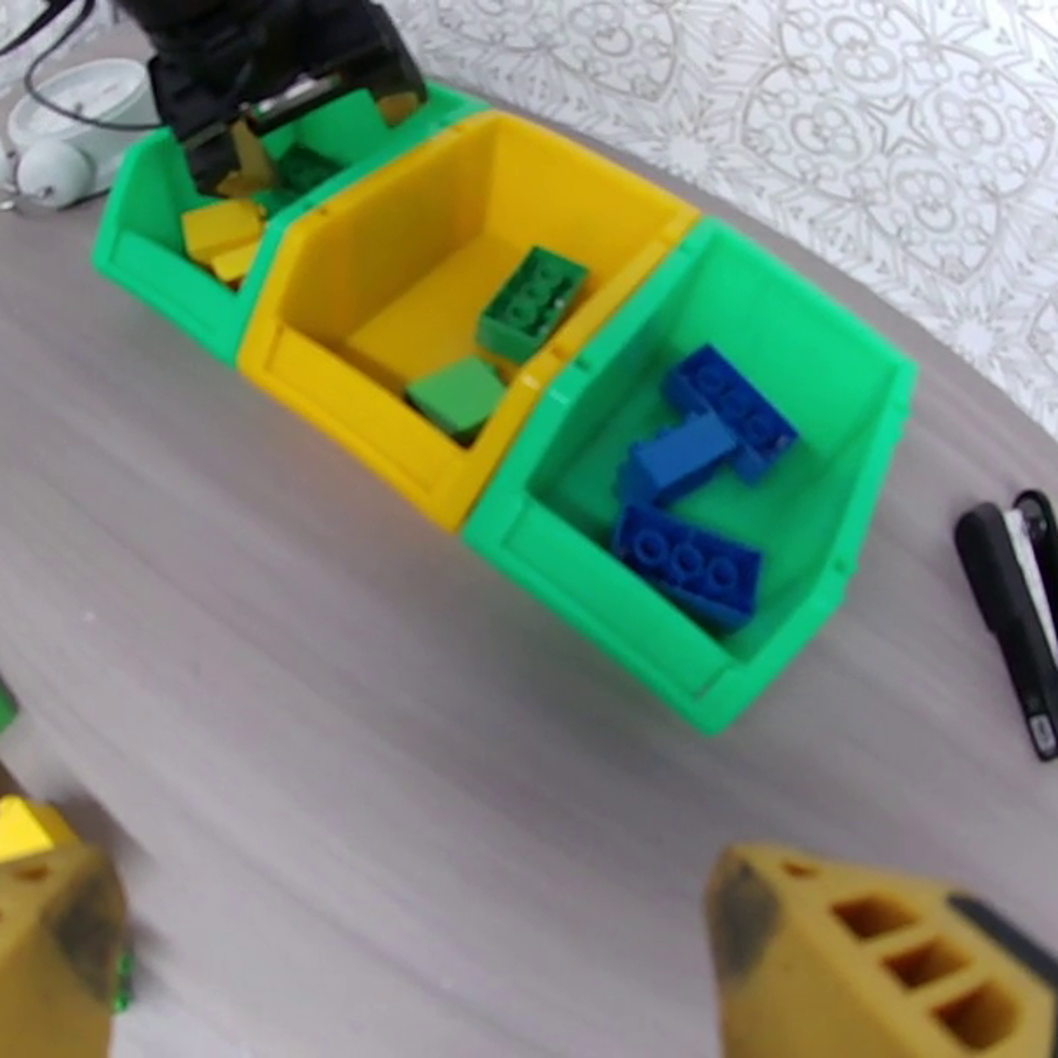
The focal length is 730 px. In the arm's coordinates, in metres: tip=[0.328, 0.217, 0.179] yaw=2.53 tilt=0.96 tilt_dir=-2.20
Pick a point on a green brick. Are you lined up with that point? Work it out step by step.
Green brick: pixel (543, 287)
Going straight down, the gripper lands at: (425, 892)
Gap right in the picture ≈ 0.058 m
Gap up in the picture ≈ 0.257 m
Picture right, in the arm's axes = (cos(yaw), sin(yaw)) = (cos(2.53), sin(2.53)) = (-0.819, 0.574)
Picture up, in the arm's axes = (-sin(yaw), cos(yaw)) = (-0.574, -0.819)
Move = gap right × picture right + gap up × picture up = 0.058 × (-0.819, 0.574) + 0.257 × (-0.574, -0.819) = (-0.195, -0.177) m
New position = tip + move = (0.328, 0.217) + (-0.195, -0.177) = (0.133, 0.040) m
Length of the move = √((-0.195)² + (-0.177)²) = 0.263 m
Lined up (within 0.02 m)? 0.263 ≥ 0.02, so no
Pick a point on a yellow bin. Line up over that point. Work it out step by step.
Yellow bin: pixel (383, 277)
Going straight down, the gripper lands at: (425, 892)
Gap right in the picture ≈ -0.017 m
Gap up in the picture ≈ 0.258 m
Picture right, in the arm's axes = (cos(yaw), sin(yaw)) = (cos(2.53), sin(2.53)) = (-0.819, 0.574)
Picture up, in the arm's axes = (-sin(yaw), cos(yaw)) = (-0.574, -0.819)
Move = gap right × picture right + gap up × picture up = -0.017 × (-0.819, 0.574) + 0.258 × (-0.574, -0.819) = (-0.134, -0.221) m
New position = tip + move = (0.328, 0.217) + (-0.134, -0.221) = (0.194, -0.004) m
Length of the move = √((-0.134)² + (-0.221)²) = 0.258 m
Lined up before moving (within 0.02 m)? 0.258 ≥ 0.02, so no
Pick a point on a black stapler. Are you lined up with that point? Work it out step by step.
Black stapler: pixel (1011, 549)
Going straight down, the gripper lands at: (425, 892)
Gap right in the picture ≈ 0.306 m
Gap up in the picture ≈ 0.123 m
Picture right, in the arm's axes = (cos(yaw), sin(yaw)) = (cos(2.53), sin(2.53)) = (-0.819, 0.574)
Picture up, in the arm's axes = (-sin(yaw), cos(yaw)) = (-0.574, -0.819)
Move = gap right × picture right + gap up × picture up = 0.306 × (-0.819, 0.574) + 0.123 × (-0.574, -0.819) = (-0.321, 0.075) m
New position = tip + move = (0.328, 0.217) + (-0.321, 0.075) = (0.007, 0.292) m
Length of the move = √((-0.321)² + 0.075²) = 0.330 m
Lined up (within 0.02 m)? 0.330 ≥ 0.02, so no
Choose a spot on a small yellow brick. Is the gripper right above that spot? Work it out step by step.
Small yellow brick: pixel (214, 228)
Going straight down, the gripper lands at: (425, 892)
Gap right in the picture ≈ -0.094 m
Gap up in the picture ≈ 0.269 m
Picture right, in the arm's axes = (cos(yaw), sin(yaw)) = (cos(2.53), sin(2.53)) = (-0.819, 0.574)
Picture up, in the arm's axes = (-sin(yaw), cos(yaw)) = (-0.574, -0.819)
Move = gap right × picture right + gap up × picture up = -0.094 × (-0.819, 0.574) + 0.269 × (-0.574, -0.819) = (-0.077, -0.274) m
New position = tip + move = (0.328, 0.217) + (-0.077, -0.274) = (0.251, -0.057) m
Length of the move = √((-0.077)² + (-0.274)²) = 0.285 m
Lined up (within 0.02 m)? 0.285 ≥ 0.02, so no
